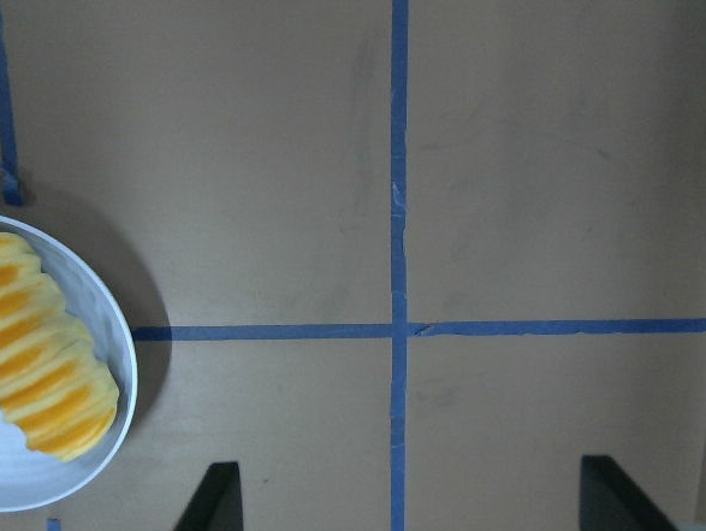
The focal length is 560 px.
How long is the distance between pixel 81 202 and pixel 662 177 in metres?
0.373

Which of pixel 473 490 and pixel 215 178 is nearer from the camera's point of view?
pixel 215 178

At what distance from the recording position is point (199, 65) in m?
0.344

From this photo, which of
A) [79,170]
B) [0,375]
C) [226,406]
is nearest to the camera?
[0,375]

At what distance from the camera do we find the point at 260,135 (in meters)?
0.352

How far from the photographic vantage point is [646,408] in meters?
0.387

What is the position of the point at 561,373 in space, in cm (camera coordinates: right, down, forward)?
(14.3, 7.5, 38.2)

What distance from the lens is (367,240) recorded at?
365 millimetres

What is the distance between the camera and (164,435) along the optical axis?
39.1 centimetres

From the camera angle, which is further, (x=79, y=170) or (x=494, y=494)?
(x=494, y=494)

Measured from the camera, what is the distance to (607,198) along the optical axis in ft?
1.179

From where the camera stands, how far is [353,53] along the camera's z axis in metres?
0.343

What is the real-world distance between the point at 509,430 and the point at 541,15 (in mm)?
273

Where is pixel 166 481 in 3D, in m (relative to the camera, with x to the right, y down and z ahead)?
(-0.132, 0.153, 0.398)

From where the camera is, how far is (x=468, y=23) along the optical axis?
339mm

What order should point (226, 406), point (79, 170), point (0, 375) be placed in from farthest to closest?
1. point (226, 406)
2. point (79, 170)
3. point (0, 375)

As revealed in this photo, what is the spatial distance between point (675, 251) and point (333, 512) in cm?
29.7

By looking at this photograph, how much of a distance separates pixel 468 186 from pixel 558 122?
2.69 inches

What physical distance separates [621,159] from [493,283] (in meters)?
0.113

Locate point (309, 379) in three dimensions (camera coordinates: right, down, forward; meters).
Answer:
(-0.030, 0.078, 0.383)

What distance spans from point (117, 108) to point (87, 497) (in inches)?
10.66

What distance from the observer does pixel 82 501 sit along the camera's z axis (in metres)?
0.401

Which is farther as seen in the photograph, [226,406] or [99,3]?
[226,406]
